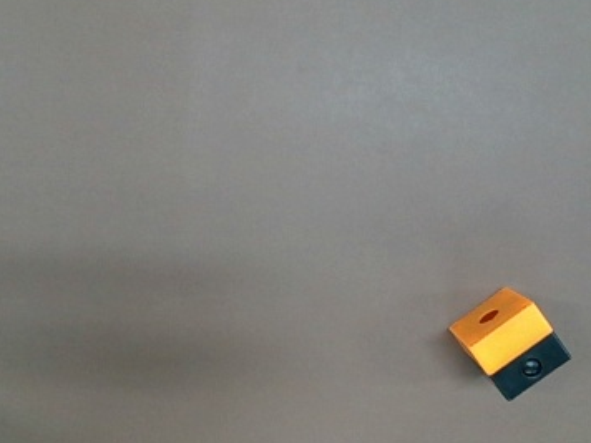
what depth is the orange square block located at column 508, row 337 at
a) 156.8 cm b) 95.4 cm c) 58.0 cm d) 257.8 cm
c) 58.0 cm
Please report the distance between the lens and the point at column 402, row 68.
a) 62.2 cm b) 43.0 cm
a) 62.2 cm
Depth to the point at column 67, row 274, please.
a) 113.2 cm b) 360.4 cm c) 202.0 cm d) 63.5 cm
d) 63.5 cm
depth of the point at column 490, row 344
a) 12.3 cm b) 26.7 cm c) 58.2 cm d) 126.5 cm
c) 58.2 cm
What's the depth of the point at column 218, row 306 in this frame?
a) 33.0 cm b) 64.1 cm
b) 64.1 cm
Checking: how far is the point at column 218, row 306 from the orange square block located at column 508, row 337?
a) 27.8 cm b) 41.4 cm
a) 27.8 cm
